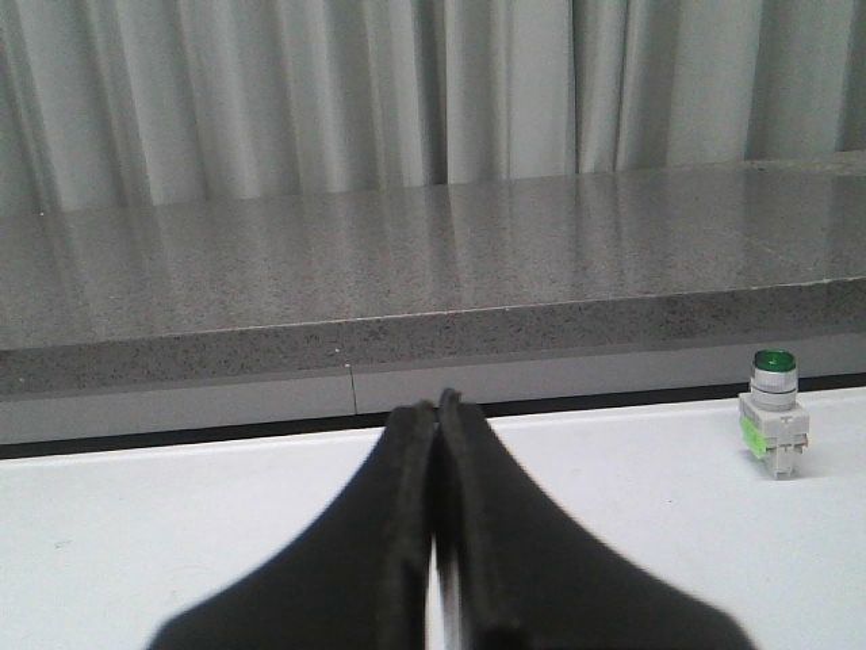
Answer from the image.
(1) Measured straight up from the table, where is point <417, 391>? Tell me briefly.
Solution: It's 0.024 metres up.
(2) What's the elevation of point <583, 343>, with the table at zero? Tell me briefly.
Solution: Its height is 0.061 metres.
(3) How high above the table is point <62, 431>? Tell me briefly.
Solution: Its height is 0.018 metres.
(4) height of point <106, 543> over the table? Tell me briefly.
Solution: Its height is 0.000 metres.
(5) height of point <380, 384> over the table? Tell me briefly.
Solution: Its height is 0.034 metres.
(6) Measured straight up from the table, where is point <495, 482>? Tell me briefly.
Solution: Its height is 0.219 metres.
